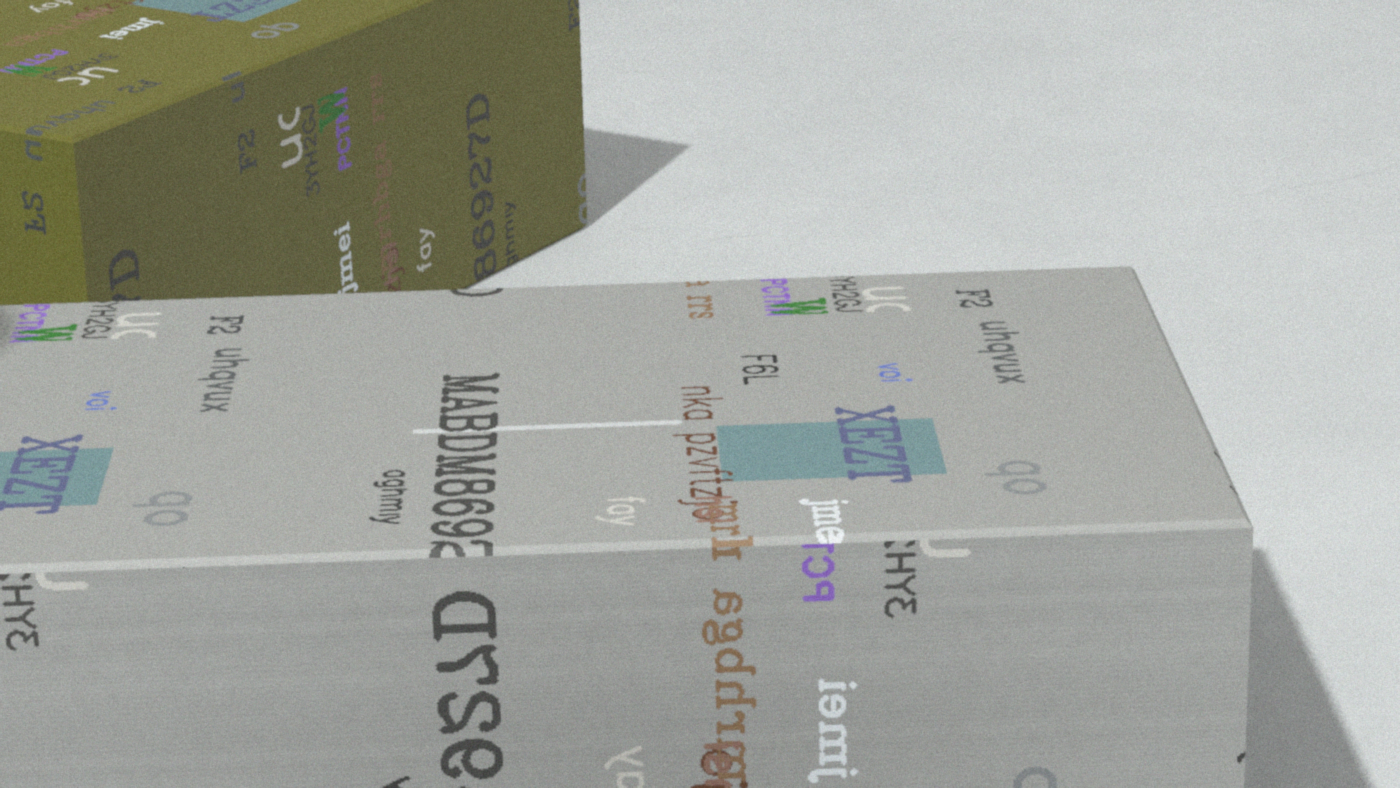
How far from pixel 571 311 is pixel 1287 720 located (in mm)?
117

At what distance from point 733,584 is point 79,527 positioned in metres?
0.075

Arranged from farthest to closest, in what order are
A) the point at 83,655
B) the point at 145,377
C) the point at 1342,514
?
the point at 1342,514
the point at 145,377
the point at 83,655

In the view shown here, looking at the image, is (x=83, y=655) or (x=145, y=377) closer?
(x=83, y=655)

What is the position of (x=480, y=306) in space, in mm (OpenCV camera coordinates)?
(-29, -12, 473)

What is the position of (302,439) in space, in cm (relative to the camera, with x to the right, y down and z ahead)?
(-4.8, 0.6, 43.0)

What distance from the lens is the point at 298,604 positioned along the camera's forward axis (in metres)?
0.400

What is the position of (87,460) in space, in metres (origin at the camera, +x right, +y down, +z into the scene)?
(-0.074, 0.008, 0.426)

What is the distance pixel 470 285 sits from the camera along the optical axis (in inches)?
26.50

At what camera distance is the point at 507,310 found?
1.547 feet

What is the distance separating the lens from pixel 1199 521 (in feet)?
1.316

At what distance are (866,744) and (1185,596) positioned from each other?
0.133 feet

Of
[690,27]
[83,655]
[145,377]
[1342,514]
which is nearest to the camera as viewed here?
[83,655]

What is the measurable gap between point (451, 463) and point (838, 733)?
57 millimetres

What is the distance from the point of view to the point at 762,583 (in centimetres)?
40.1

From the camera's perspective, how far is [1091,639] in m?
0.405

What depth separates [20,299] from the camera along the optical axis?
0.586 meters

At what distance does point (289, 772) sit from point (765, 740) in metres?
0.055

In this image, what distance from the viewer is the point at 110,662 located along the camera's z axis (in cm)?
40.2

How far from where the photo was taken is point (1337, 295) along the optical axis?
65.7 cm

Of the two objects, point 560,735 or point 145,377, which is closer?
point 560,735

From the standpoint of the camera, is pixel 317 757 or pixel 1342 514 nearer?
pixel 317 757
